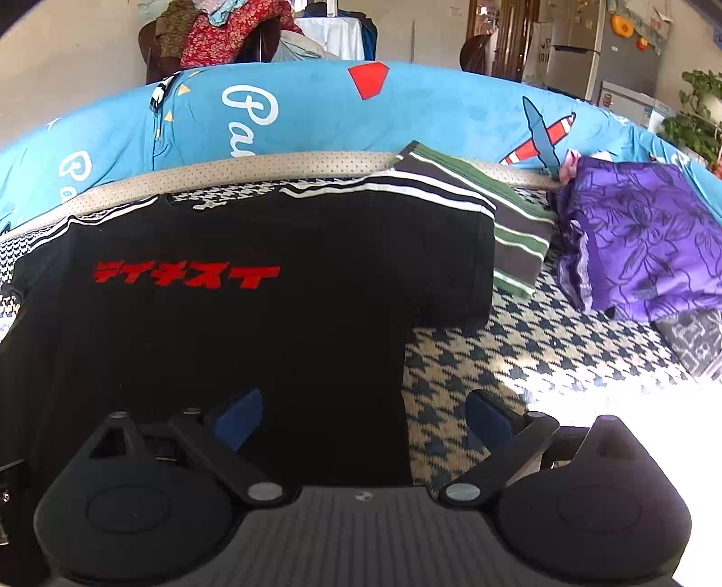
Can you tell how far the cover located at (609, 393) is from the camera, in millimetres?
Maybe 206mm.
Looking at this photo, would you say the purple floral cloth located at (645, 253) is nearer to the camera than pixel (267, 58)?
yes
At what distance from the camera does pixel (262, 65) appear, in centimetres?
That's 37.3cm.
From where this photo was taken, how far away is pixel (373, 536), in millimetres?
It's 45mm away.
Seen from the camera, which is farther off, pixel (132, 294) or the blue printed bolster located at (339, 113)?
The blue printed bolster located at (339, 113) is the more distant one.
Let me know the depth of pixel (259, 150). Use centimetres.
The camera is 41.8cm from pixel (259, 150).
